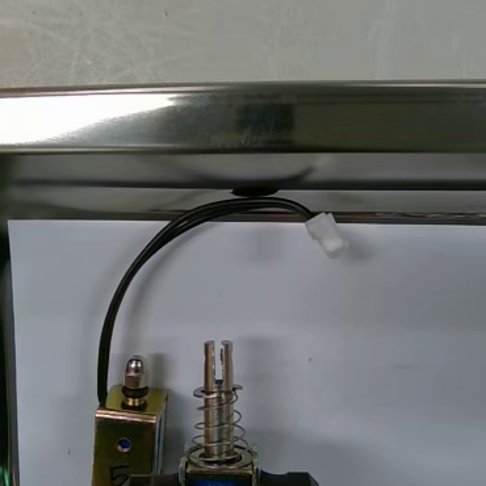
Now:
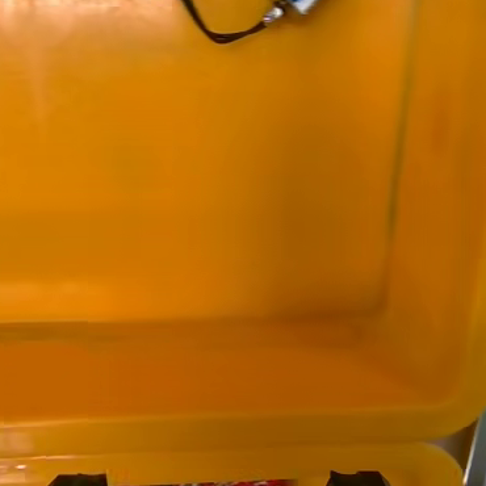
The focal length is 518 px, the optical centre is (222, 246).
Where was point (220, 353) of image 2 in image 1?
out of view
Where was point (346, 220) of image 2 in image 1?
out of view
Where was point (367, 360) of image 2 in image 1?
out of view
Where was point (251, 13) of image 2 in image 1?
out of view
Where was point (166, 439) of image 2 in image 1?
out of view
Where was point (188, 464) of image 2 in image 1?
out of view
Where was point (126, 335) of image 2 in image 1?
out of view
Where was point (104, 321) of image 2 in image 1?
out of view
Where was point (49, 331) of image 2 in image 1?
out of view
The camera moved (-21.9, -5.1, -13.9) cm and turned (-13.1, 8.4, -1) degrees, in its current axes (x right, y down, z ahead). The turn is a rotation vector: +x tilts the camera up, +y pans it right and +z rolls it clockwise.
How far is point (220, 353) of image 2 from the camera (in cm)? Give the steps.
Match in image 1: out of view, so can't triangulate
Depth by eye ≈ 21.9 cm
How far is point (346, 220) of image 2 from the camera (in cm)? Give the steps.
Match in image 1: out of view, so can't triangulate
Depth by eye ≈ 23.1 cm
